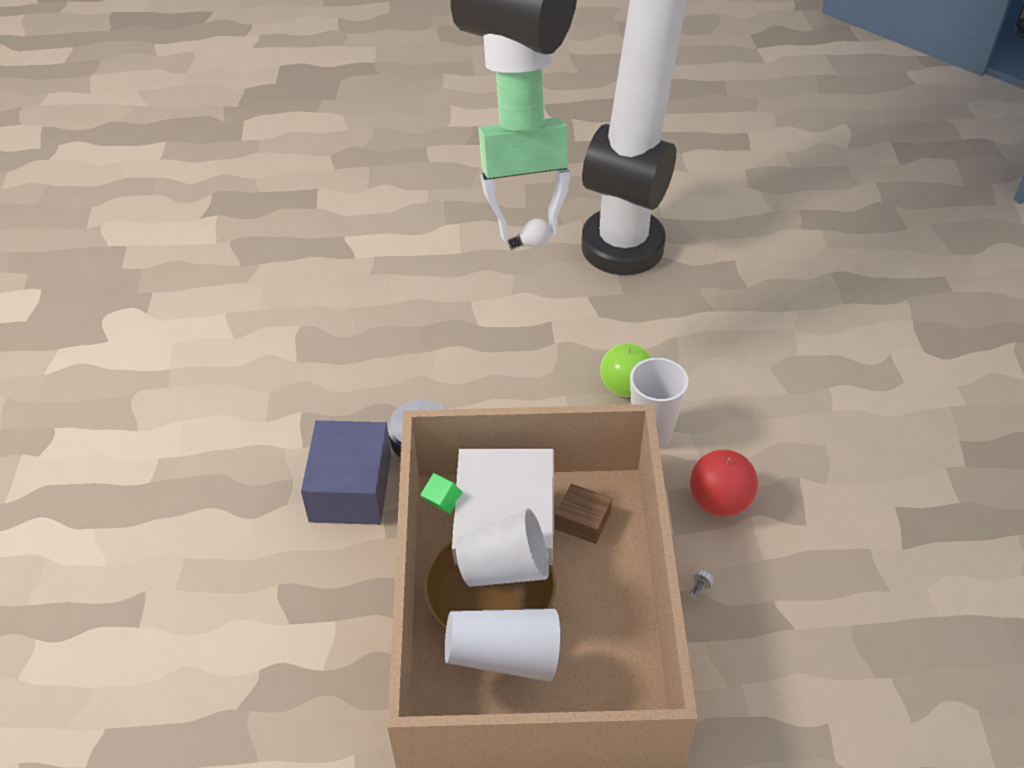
- camera to the block @ (583, 513) distance pls
A) 0.63 m
B) 1.36 m
- B)
- For this image, determine the depth of the cube @ (441, 493).
A) 2.77 m
B) 1.29 m
- B)
- What's the depth to the bulb @ (532, 235)?
A) 1.33 m
B) 2.48 m
- A)
